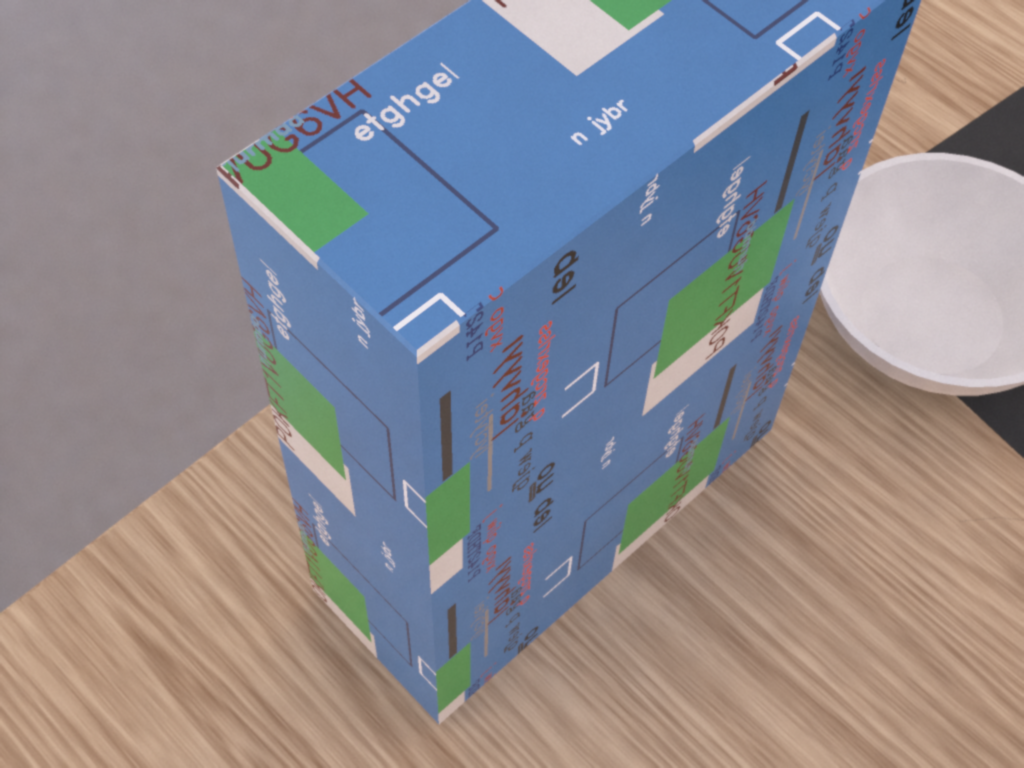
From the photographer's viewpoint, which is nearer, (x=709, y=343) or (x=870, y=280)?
(x=709, y=343)

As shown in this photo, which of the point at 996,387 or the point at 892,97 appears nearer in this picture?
the point at 996,387

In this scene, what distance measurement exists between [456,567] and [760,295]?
11.1 centimetres

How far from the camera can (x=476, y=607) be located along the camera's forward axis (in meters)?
0.41

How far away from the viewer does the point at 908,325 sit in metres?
0.54

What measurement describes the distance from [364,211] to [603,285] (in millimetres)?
56

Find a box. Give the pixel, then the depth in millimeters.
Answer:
[542,294], 299 millimeters

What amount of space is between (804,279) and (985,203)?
15.0cm

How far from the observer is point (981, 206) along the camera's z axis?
21.33 inches

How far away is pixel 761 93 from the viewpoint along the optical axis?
31.2 cm

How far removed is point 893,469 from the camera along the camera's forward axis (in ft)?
1.67

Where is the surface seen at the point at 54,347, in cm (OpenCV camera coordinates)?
(-28.6, -2.3, 93.9)

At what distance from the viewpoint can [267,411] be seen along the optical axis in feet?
1.69

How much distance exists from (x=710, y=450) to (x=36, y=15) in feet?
1.50

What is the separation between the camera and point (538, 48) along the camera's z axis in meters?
0.32

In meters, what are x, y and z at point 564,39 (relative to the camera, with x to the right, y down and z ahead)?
(0.011, -0.073, 0.318)

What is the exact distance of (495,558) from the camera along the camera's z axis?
0.39 metres

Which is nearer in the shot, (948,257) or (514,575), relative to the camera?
(514,575)
